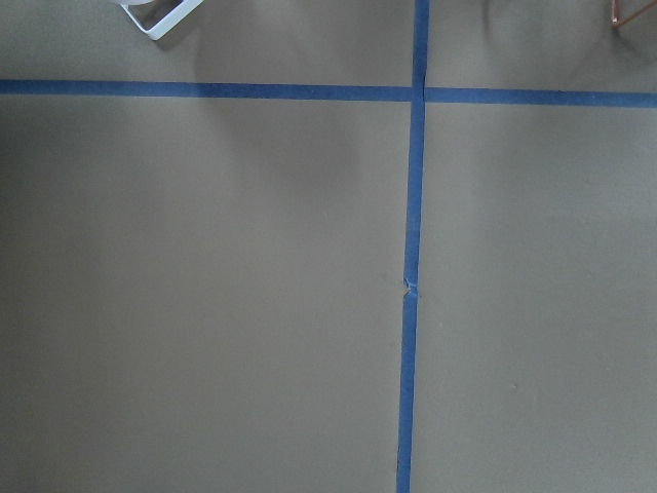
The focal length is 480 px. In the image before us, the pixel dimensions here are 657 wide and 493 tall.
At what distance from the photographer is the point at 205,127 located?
33.2 cm

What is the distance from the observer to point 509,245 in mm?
334

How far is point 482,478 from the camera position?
34.7 cm

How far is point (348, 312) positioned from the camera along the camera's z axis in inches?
13.38

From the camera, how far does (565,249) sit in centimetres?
33.3

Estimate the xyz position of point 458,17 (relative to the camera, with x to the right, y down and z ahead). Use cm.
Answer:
(8.8, -15.7, 32.3)

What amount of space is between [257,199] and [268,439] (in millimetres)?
174

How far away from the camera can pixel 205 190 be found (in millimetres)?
335

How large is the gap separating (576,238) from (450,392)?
0.459 feet

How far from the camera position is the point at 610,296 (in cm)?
33.5

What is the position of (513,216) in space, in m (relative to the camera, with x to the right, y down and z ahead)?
(0.129, -0.023, 0.332)

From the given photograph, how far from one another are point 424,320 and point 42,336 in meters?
0.275

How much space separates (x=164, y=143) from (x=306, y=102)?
10.3cm

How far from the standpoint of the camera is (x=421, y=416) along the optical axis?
344 mm

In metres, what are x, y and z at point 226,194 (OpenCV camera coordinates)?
(-0.072, -0.038, 0.335)

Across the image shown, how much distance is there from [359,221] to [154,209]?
14.5cm

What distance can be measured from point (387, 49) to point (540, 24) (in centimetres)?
10.4

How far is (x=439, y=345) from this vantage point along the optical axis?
34.0 cm
